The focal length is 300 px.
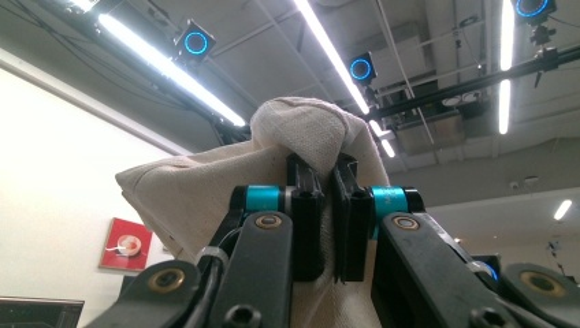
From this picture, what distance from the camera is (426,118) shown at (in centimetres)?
465.4

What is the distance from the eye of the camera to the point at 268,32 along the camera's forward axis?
11.013 feet

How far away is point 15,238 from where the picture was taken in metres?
2.473

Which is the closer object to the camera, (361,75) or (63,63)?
(361,75)

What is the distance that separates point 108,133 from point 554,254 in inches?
273.00

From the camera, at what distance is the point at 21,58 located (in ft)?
9.159

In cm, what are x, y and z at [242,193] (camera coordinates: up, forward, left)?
(-0.9, 9.1, 1.5)

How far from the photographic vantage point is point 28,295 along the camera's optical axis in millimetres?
2453

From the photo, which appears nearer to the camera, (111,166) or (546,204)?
(111,166)

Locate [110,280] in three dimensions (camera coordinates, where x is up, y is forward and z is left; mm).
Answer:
(-1199, 3012, 1841)

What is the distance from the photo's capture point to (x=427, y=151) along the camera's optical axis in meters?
5.376

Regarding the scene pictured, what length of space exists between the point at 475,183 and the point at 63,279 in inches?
239.71

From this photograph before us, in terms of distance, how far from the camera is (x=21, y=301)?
148.9 cm

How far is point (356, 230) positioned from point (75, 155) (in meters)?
3.692

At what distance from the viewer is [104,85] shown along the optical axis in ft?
11.395

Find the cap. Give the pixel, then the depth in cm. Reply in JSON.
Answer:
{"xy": [308, 137], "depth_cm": 11.3}

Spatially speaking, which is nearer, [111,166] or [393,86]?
[111,166]

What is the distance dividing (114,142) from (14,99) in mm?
939
